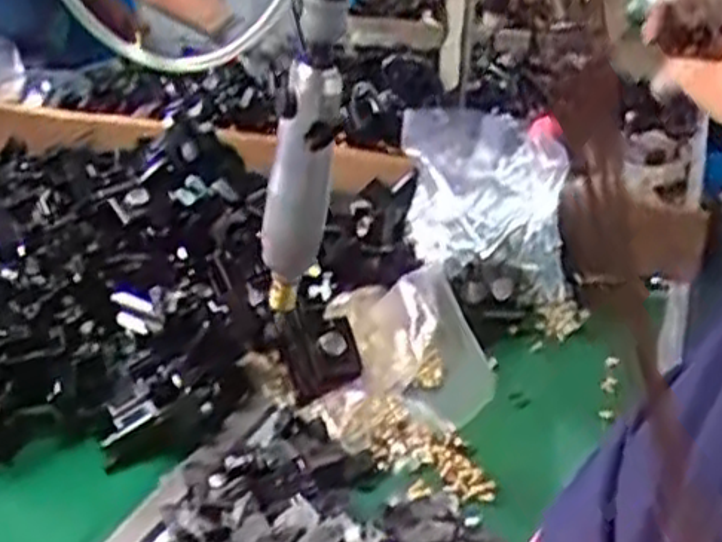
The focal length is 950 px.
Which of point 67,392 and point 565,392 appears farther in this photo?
point 565,392

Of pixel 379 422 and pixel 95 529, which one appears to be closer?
pixel 95 529

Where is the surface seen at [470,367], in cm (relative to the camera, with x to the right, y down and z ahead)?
(9.1, 8.1, 80.2)

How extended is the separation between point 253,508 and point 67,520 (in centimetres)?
12.2

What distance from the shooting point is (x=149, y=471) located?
63.1 cm

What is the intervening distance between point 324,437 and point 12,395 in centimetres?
22.3

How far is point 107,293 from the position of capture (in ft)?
2.603

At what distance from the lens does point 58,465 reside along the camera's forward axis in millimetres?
632

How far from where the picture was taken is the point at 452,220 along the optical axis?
911 mm

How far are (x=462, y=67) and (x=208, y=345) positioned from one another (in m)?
0.457

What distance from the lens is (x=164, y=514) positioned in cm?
57.8

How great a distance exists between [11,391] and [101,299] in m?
0.142

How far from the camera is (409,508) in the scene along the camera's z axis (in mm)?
605

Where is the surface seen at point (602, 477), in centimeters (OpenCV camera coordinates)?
(8.4, 7.2, 33.6)

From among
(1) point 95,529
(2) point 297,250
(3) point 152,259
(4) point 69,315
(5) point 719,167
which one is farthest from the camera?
(5) point 719,167

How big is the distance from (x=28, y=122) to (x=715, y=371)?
105.7 cm

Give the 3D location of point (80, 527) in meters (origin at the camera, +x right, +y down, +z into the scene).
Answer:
(-0.176, 0.162, 0.593)

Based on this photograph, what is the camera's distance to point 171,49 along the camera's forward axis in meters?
1.755

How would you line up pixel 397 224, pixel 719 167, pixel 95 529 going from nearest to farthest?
pixel 95 529
pixel 397 224
pixel 719 167

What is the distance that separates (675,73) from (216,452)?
1.022 metres

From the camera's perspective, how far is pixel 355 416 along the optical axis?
703 millimetres

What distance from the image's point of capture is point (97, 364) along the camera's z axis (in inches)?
26.89

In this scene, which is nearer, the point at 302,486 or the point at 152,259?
the point at 302,486
